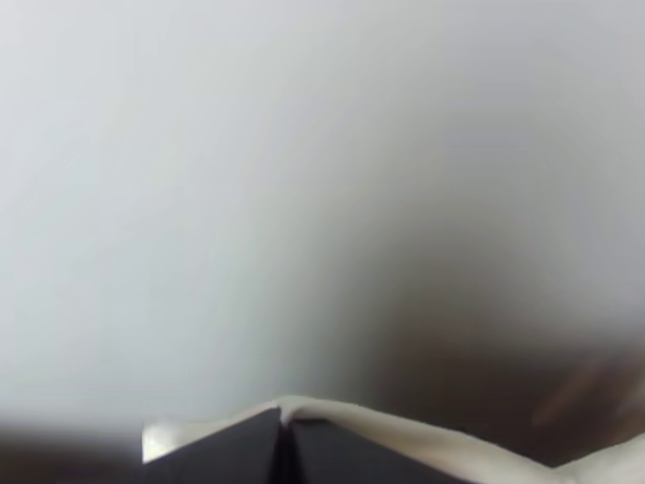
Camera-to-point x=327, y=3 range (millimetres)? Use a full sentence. From where the picture was taken, point x=327, y=3 is about 247 millimetres away.
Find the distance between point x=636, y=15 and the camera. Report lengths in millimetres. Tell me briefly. The depth at point x=636, y=15 is 279 millimetres.
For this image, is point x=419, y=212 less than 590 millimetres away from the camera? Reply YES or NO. YES
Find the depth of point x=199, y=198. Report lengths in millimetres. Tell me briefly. Looking through the camera, point x=199, y=198 is about 298 millimetres away.
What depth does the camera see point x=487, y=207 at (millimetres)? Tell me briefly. Looking through the camera, point x=487, y=207 is about 355 millimetres away.
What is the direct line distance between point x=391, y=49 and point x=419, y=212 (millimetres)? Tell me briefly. Point x=391, y=49 and point x=419, y=212 sit about 126 millimetres from each other.
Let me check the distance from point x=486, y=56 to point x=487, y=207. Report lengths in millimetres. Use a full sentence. Measured point to point, point x=486, y=56 and point x=487, y=207 are 123 millimetres apart.
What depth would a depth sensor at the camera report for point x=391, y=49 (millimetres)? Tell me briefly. Along the camera's viewing axis, point x=391, y=49 is 270 millimetres out.
